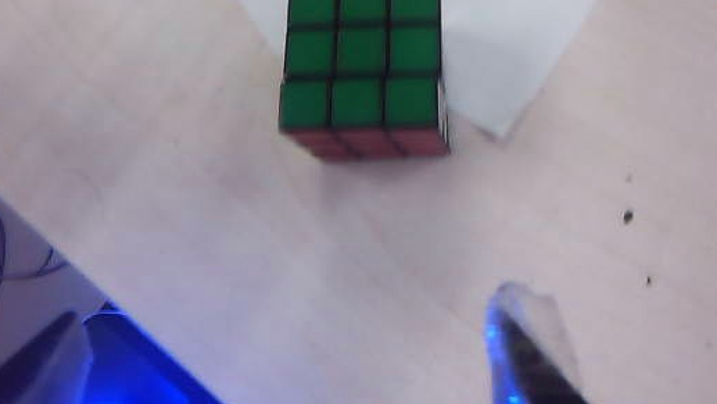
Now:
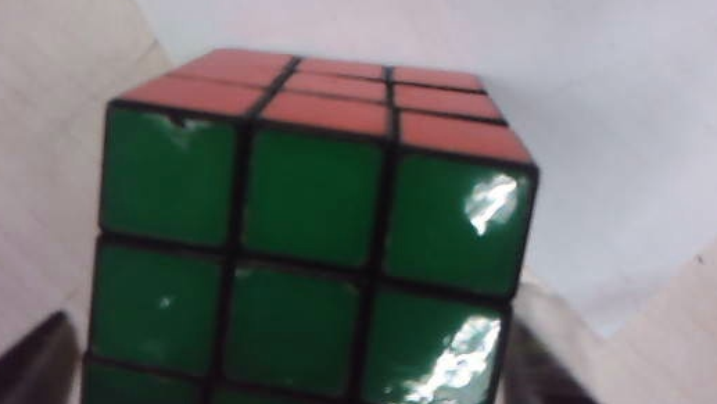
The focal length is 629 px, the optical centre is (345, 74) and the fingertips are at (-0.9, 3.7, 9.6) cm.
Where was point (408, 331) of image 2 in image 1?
[403, 39]
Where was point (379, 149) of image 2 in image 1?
out of view
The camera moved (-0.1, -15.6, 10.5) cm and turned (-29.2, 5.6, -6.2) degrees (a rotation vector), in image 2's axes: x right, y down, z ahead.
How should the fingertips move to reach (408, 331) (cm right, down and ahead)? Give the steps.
In image 1: (403, 39)
Lens distortion: small
With the camera's turn undone = (403, 39) rotated by (29.2, -5.6, 6.2) degrees = (369, -319)
Shift in y = -319 - 331 = -650 px
Pixels from centre = -319 - 74 = -393 px
Depth = (focal length * move down - pixels from centre * move ahead) / shift = (629 * (-15.6) - (-393) * 10.5) / (-650) = (-9812.4 - (-4126.5)) / (-650) = -5685.9 / (-650) = 8.7 cm
Right of the camera = (x - centre x) * depth / focal length = (408 - 345) * 8.7 / 629 = 0.9 cm
Down from the camera = (y - centre y) * depth / focal length = (331 - 74) * 8.7 / 629 = 3.6 cm
Offset = (right, down, depth) - fingertips = (0.9, 3.6, 8.7) - (-0.9, 3.7, 9.6) = (1.8, -0.1, -0.9) cm
Between the fingers? yes
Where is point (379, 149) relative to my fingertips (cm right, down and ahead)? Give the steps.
In image 1: out of view, so can't triangulate
Depth: about 8.6 cm
Right of the camera = (x - centre x) * depth / focal length = (379 - 345) * 8.6 / 629 = 0.5 cm
Down from the camera = (y - centre y) * depth / focal length = (149 - 74) * 8.6 / 629 = 1.0 cm
Offset = (right, down, depth) - fingertips = (0.5, 1.0, 8.6) - (-0.9, 3.7, 9.6) = (1.4, -2.7, -1.0) cm
Between the fingers? no
